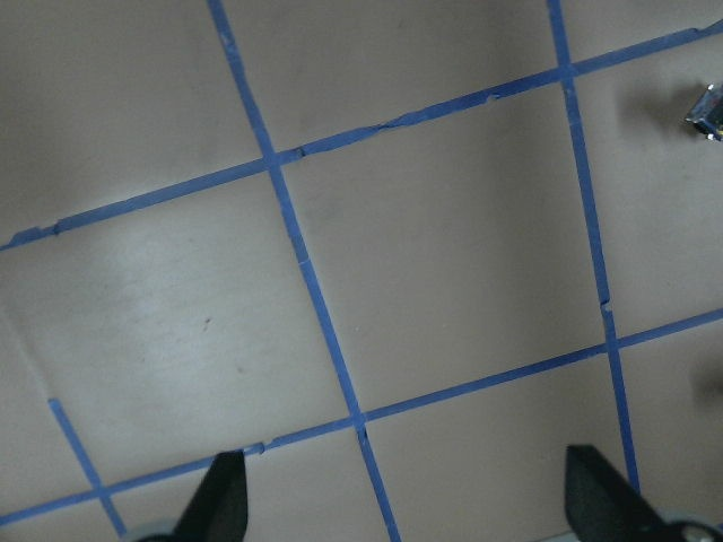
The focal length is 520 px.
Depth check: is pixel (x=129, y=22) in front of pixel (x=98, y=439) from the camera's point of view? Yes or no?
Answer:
yes
